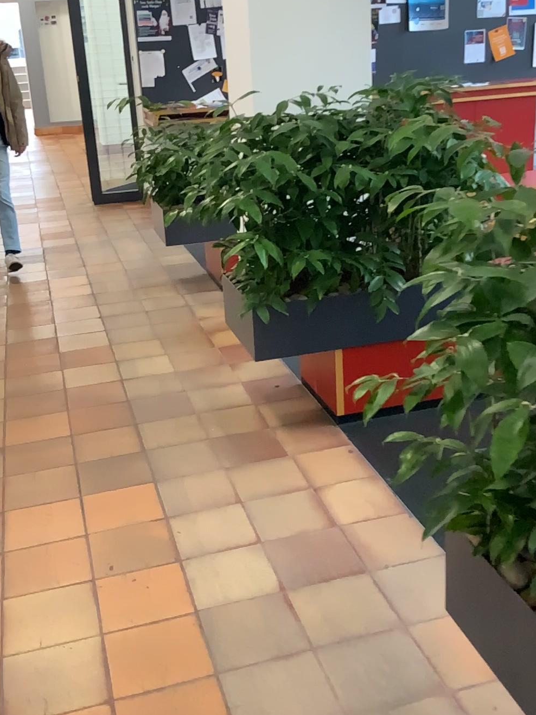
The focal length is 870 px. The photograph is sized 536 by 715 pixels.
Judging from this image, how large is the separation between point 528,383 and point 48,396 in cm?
296

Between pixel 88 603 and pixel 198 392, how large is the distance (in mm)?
1439

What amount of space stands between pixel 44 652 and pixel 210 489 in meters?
0.87

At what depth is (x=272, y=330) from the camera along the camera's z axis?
331 centimetres

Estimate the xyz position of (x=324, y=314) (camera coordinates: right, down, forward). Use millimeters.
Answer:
(217, -164, 3306)

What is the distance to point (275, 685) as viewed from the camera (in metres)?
2.11

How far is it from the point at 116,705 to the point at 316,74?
2.87 metres

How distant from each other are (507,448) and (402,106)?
2.37m

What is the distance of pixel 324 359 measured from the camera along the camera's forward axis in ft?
11.1

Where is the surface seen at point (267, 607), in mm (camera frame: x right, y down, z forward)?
(0, 671, 2385)

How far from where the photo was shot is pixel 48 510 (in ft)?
9.57

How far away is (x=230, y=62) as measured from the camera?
12.8 ft

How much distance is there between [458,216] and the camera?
137 centimetres

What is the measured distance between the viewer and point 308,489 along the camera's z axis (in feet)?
9.71

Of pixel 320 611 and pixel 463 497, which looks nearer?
pixel 463 497

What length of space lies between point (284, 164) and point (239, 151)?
214 mm

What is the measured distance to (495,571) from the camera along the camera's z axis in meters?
1.61

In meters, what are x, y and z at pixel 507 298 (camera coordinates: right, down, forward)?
(0.36, -0.09, 1.30)

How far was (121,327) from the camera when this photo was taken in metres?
4.60
